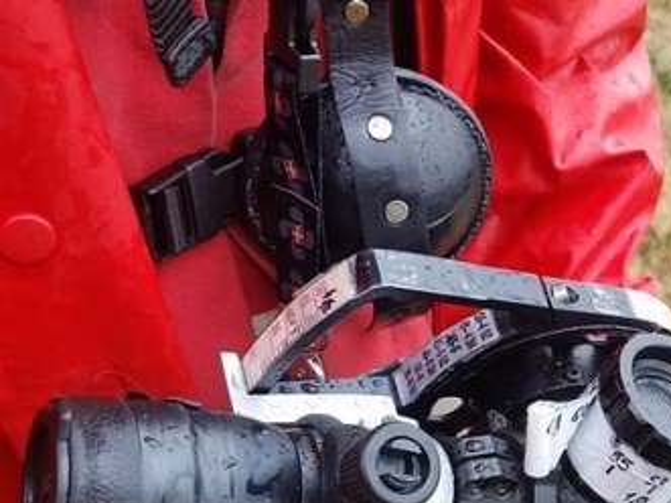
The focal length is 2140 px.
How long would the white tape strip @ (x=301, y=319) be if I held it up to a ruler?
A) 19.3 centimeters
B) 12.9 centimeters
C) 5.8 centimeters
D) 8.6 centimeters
C) 5.8 centimeters
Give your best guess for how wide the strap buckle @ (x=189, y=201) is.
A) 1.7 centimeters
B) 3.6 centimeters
B) 3.6 centimeters
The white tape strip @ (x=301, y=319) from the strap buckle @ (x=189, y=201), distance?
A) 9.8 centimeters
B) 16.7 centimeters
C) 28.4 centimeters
B) 16.7 centimeters
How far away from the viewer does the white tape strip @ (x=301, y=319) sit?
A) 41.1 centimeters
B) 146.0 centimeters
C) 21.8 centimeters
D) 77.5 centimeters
D) 77.5 centimeters
